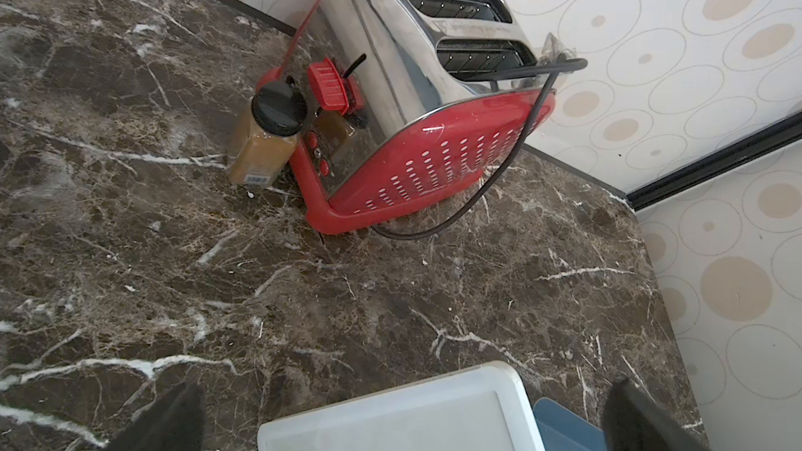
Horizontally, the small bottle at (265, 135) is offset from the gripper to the left.
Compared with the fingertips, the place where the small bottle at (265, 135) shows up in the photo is higher.
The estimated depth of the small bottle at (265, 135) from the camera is 322 millimeters.
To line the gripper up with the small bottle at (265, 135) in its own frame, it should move 109 millimeters to the left and 28 millimeters down.
